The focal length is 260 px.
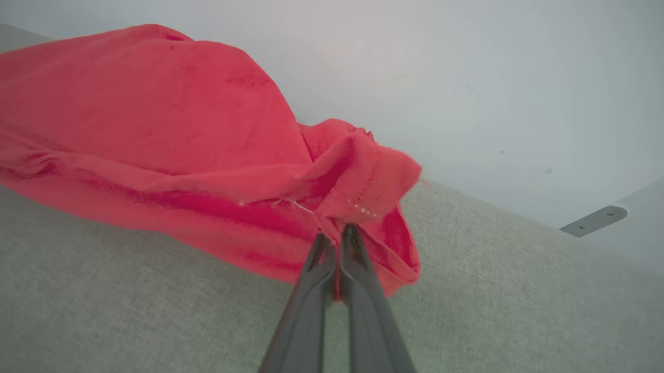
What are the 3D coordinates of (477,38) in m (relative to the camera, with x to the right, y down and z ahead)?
(0.138, -0.141, 0.239)

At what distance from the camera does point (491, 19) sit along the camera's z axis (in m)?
0.225

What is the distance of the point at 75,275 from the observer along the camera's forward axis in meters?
0.152

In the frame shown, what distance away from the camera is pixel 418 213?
0.216m

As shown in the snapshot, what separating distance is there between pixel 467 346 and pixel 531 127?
0.261 metres

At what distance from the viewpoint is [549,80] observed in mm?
249

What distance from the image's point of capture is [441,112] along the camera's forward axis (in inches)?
12.36

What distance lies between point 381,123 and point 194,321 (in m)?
0.301

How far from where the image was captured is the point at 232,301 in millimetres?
157

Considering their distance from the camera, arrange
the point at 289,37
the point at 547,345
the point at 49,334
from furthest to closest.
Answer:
the point at 289,37
the point at 547,345
the point at 49,334

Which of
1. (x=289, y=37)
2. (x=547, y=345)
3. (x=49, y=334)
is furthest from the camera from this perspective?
(x=289, y=37)

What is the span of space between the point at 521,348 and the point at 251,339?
0.177m

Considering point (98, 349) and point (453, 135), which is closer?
point (98, 349)

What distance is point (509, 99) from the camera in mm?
277

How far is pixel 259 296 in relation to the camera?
0.528 feet

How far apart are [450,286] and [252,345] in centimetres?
13.7

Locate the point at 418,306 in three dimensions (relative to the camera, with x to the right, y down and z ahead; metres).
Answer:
(0.058, 0.081, 0.173)

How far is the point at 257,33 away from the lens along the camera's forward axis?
0.298 meters

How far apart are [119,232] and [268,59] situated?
0.253 meters

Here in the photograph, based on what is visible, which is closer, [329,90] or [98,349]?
[98,349]

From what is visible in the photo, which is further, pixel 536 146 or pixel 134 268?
pixel 536 146

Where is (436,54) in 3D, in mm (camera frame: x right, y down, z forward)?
(107, -136, 262)

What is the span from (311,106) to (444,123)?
17.9 cm
